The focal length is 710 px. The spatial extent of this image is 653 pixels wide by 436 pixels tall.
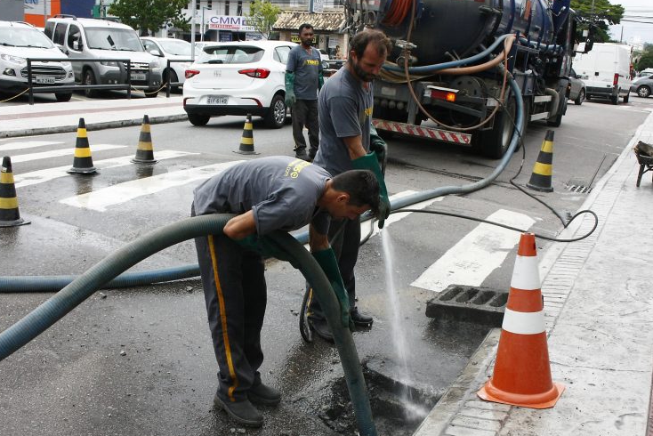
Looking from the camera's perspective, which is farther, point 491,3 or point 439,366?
point 491,3

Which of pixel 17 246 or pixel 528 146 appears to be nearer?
pixel 17 246

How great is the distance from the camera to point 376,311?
5.15 meters

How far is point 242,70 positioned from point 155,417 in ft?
34.2

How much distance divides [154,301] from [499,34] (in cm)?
778

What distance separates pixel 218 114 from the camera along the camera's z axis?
13.5 meters

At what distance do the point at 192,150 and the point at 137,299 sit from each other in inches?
238

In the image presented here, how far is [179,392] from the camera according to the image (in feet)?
12.4

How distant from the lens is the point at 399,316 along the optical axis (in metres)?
5.09

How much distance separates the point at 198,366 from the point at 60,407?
82 centimetres

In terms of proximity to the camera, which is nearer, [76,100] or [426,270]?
[426,270]

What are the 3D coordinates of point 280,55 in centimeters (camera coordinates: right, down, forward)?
(-90, -318, 1400)

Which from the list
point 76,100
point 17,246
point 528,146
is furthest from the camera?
point 76,100

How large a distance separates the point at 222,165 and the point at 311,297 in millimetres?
5066

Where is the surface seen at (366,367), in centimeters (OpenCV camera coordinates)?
(24, 91, 431)

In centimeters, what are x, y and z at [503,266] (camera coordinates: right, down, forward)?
(158, 43, 634)

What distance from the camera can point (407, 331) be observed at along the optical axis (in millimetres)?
4852

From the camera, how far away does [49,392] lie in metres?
3.66

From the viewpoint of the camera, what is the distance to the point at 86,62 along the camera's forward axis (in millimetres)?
18975

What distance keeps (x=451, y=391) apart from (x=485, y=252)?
3023mm

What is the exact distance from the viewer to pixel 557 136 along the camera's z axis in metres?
16.3

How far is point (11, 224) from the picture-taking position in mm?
6331

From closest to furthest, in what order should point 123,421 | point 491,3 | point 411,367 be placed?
point 123,421
point 411,367
point 491,3
